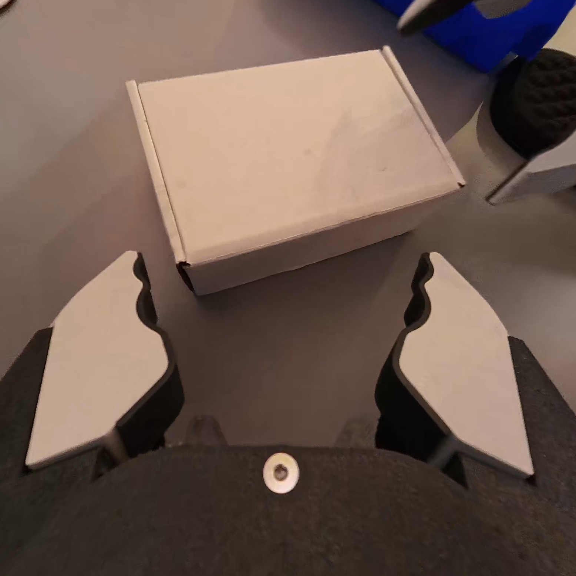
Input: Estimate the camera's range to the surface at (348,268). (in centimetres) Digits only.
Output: 19.5
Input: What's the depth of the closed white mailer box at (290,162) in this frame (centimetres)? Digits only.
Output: 14.3
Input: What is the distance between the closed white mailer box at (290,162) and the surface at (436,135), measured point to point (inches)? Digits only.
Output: 3.4
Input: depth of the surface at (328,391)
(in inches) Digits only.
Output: 6.9
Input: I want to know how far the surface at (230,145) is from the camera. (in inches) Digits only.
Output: 5.5
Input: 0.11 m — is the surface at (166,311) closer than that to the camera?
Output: No
